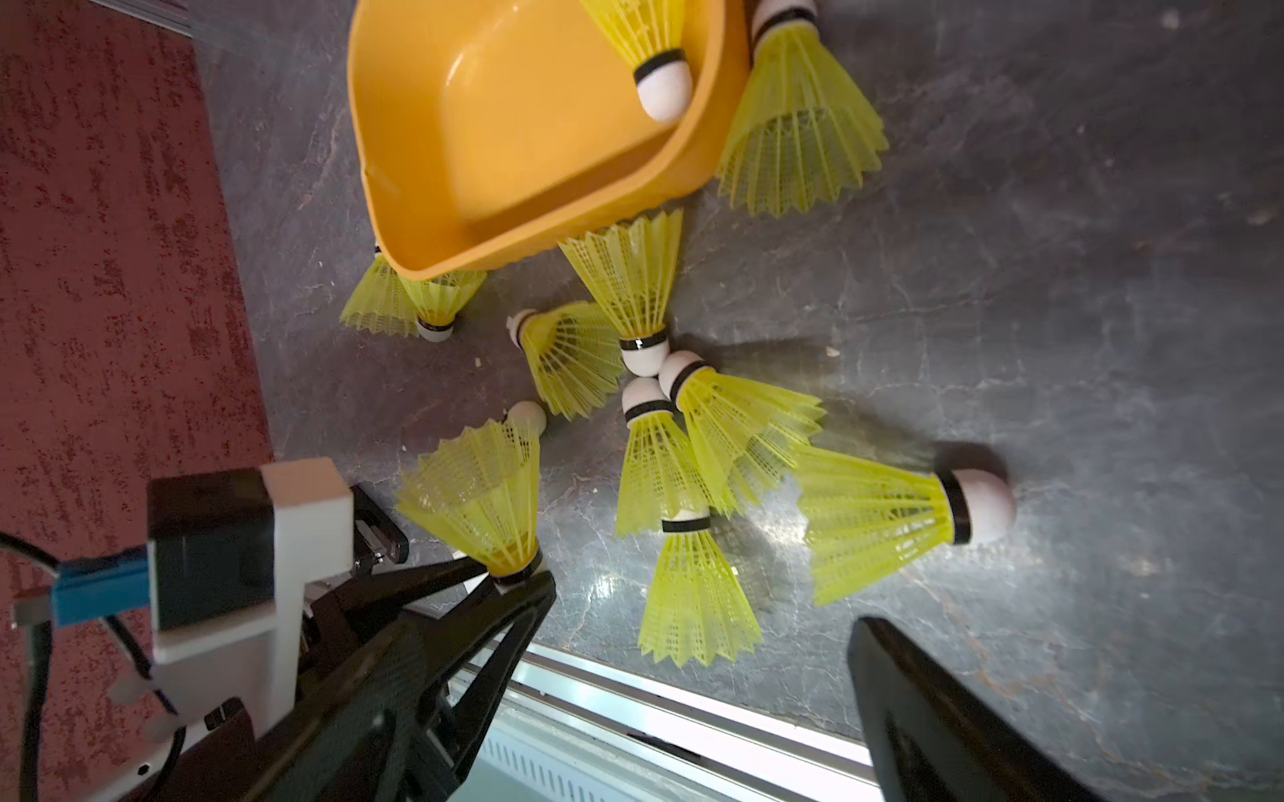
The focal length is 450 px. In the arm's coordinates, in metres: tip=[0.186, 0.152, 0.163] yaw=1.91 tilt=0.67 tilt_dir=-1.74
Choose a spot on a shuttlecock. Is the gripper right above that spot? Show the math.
Shuttlecock: pixel (479, 501)
Where the gripper would land: (817, 460)
Gap right in the image: about -0.110 m
Gap up in the image: about -0.008 m
Image right, in the arm's axes = (cos(yaw), sin(yaw)) = (cos(1.91), sin(1.91)) = (-0.333, 0.943)
Image up, in the arm's axes = (-sin(yaw), cos(yaw)) = (-0.943, -0.333)
Move = gap right * image right + gap up * image up = -0.110 * (-0.333, 0.943) + (-0.008) * (-0.943, -0.333) = (0.044, -0.101) m
Goal = tip + move = (0.186, 0.152) + (0.044, -0.101) = (0.230, 0.051) m
Length of the move = sqrt(0.044^2 + (-0.101)^2) = 0.110 m
Lined up (within 0.02 m)? 0.110 >= 0.02, so no
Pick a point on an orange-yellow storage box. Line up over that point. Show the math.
Orange-yellow storage box: pixel (556, 235)
Where the gripper would land: (817, 460)
Gap right in the image: about -0.120 m
Gap up in the image: about 0.103 m
Image right, in the arm's axes = (cos(yaw), sin(yaw)) = (cos(1.91), sin(1.91)) = (-0.333, 0.943)
Image up, in the arm's axes = (-sin(yaw), cos(yaw)) = (-0.943, -0.333)
Move = gap right * image right + gap up * image up = -0.120 * (-0.333, 0.943) + 0.103 * (-0.943, -0.333) = (-0.057, -0.147) m
Goal = tip + move = (0.186, 0.152) + (-0.057, -0.147) = (0.129, 0.005) m
Length of the move = sqrt((-0.057)^2 + (-0.147)^2) = 0.158 m
Lined up to begin with (within 0.02 m)? 0.158 >= 0.02, so no
